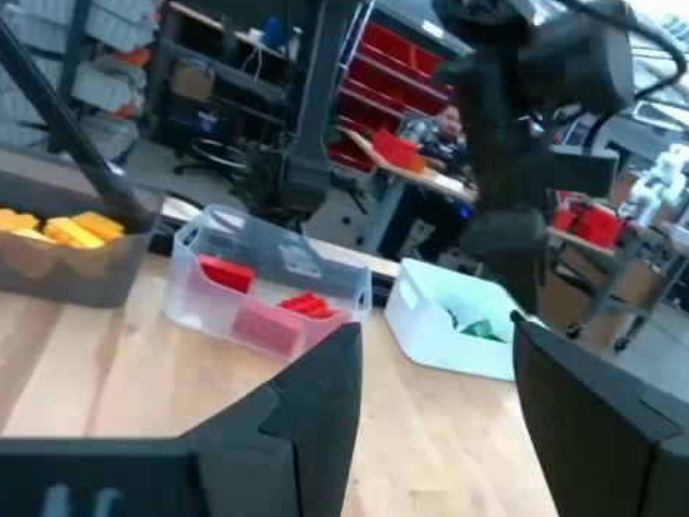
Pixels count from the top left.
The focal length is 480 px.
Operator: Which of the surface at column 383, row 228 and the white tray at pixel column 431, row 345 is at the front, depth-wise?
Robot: The white tray at pixel column 431, row 345.
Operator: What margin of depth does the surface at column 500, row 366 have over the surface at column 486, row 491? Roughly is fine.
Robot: Approx. 17 centimetres.
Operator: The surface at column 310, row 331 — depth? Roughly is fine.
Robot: Approx. 45 centimetres.
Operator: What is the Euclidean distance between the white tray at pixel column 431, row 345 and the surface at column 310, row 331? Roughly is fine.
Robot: Approx. 16 centimetres.
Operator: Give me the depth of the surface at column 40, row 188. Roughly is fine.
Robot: Approx. 51 centimetres.
